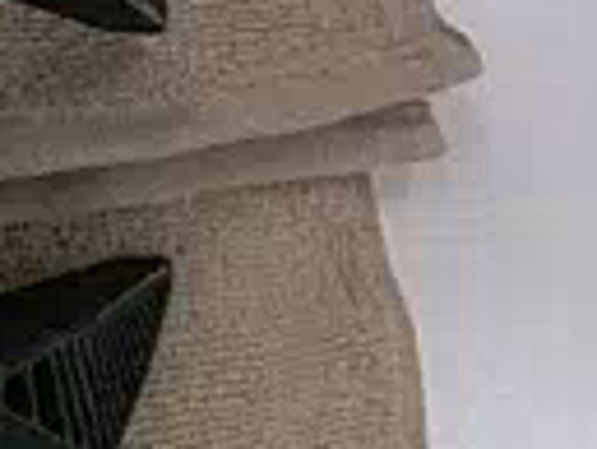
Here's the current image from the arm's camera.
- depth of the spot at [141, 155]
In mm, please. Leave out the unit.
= 225
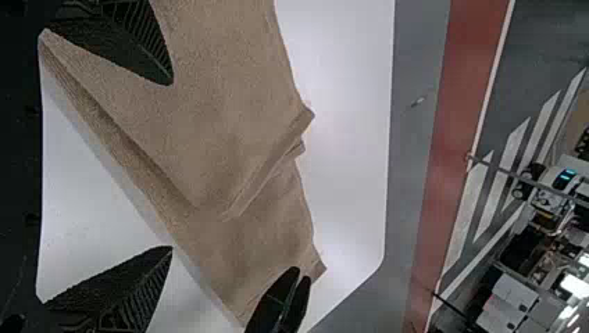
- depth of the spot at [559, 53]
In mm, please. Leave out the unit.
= 3666
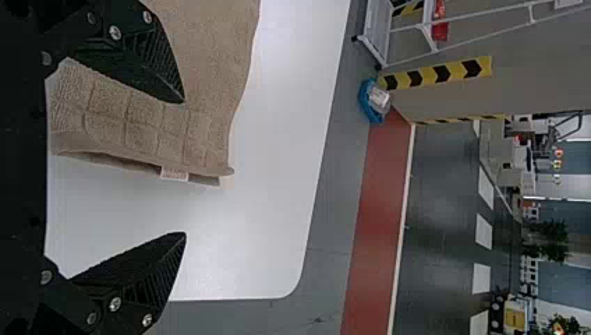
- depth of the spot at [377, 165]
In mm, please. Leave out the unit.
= 2468
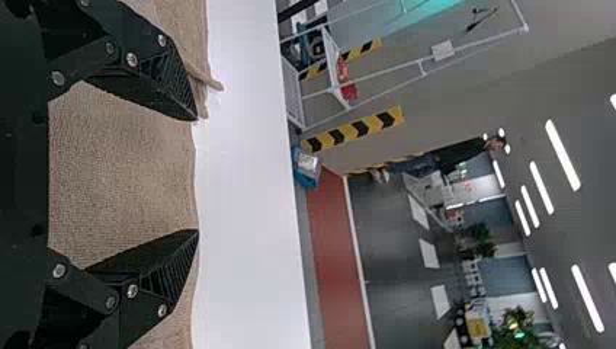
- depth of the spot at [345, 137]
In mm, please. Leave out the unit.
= 2355
